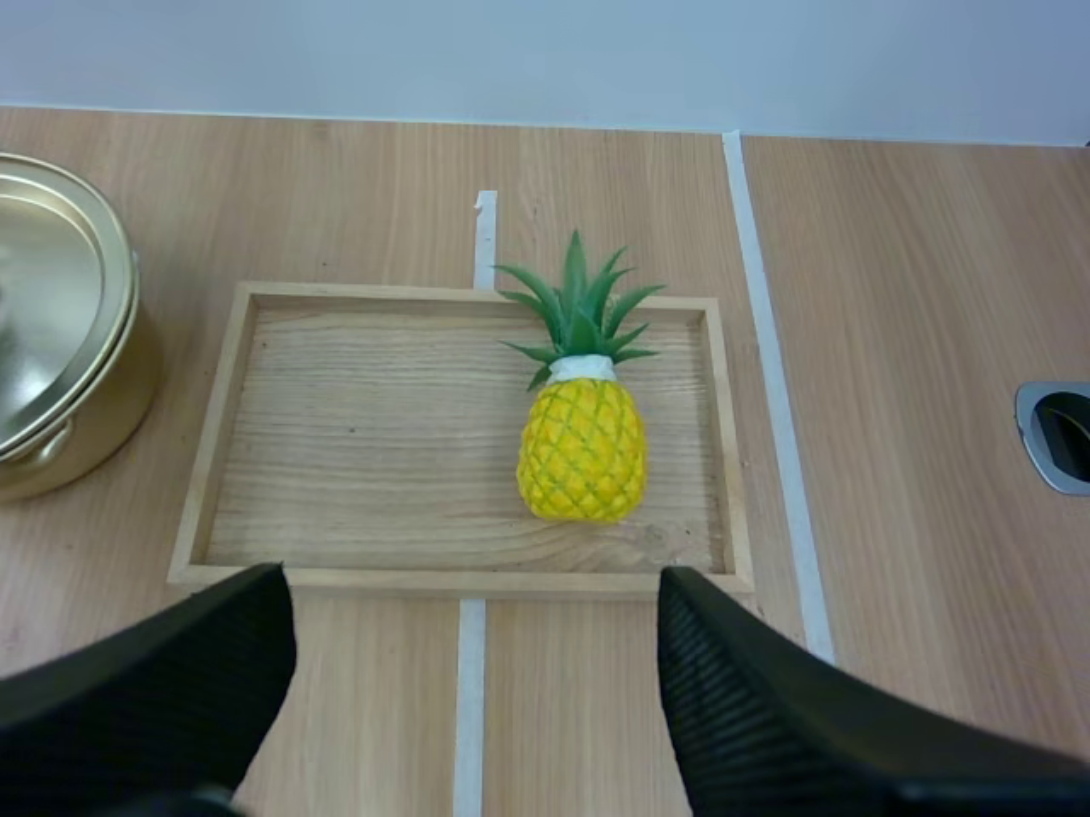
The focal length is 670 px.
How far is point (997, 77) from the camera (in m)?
0.412
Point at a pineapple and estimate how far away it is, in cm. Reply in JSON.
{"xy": [585, 443], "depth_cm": 28.0}
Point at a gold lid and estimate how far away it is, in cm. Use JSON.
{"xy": [65, 259], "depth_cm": 30.1}
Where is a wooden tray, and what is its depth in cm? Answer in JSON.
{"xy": [368, 407], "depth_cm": 34.5}
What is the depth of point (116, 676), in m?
0.072
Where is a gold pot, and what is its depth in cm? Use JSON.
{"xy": [77, 341], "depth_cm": 28.4}
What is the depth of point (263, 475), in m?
0.327
